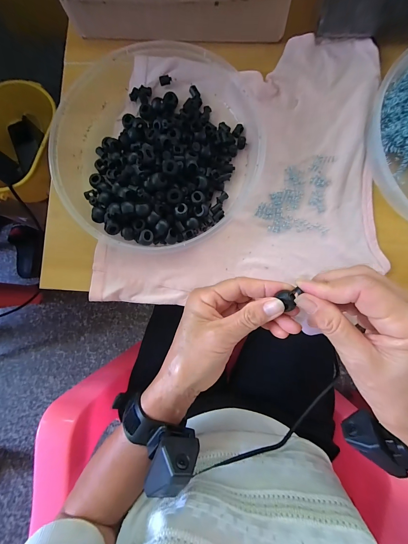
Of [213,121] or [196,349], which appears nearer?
[196,349]

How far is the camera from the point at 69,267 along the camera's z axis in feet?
1.099

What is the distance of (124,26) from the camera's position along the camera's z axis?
11.94 inches

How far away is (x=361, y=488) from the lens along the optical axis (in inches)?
12.93

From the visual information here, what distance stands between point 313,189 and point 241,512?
0.333 m

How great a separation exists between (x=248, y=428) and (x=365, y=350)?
22.9cm

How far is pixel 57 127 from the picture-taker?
0.275m

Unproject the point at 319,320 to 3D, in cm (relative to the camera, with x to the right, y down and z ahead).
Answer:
(8.7, 3.6, 18.0)

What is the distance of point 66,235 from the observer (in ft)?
1.070

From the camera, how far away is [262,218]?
0.283 m

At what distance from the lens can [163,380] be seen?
21.4cm

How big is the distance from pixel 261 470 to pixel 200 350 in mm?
174

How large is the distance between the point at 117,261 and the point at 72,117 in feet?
0.582

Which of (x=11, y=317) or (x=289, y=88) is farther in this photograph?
(x=11, y=317)

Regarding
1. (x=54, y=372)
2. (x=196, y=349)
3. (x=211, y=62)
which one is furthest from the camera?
(x=54, y=372)

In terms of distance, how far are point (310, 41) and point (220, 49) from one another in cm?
10.9

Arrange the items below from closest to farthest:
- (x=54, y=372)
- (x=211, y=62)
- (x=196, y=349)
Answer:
(x=196, y=349), (x=211, y=62), (x=54, y=372)

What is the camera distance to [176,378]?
0.677ft

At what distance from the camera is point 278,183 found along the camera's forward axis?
285mm

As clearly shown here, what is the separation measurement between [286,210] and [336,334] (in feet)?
0.523

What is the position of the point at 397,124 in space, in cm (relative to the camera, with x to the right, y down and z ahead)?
(21.4, -16.4, 26.6)

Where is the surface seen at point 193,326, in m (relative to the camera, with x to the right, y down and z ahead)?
(-0.009, 0.048, 0.211)
